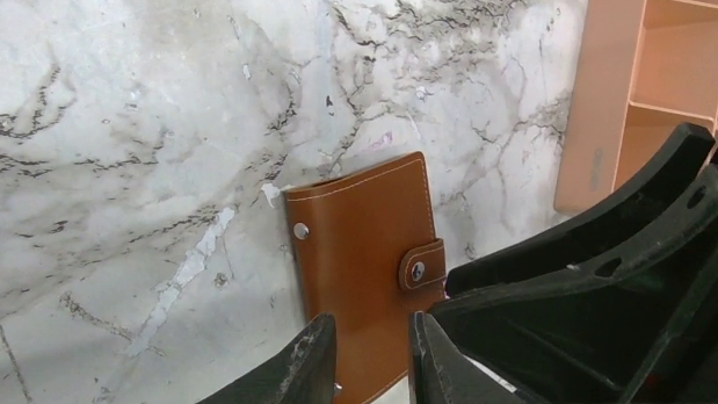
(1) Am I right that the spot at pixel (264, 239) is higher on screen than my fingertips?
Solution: Yes.
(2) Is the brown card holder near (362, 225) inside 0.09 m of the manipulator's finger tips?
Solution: Yes.
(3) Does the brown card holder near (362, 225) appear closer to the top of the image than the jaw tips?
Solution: Yes.
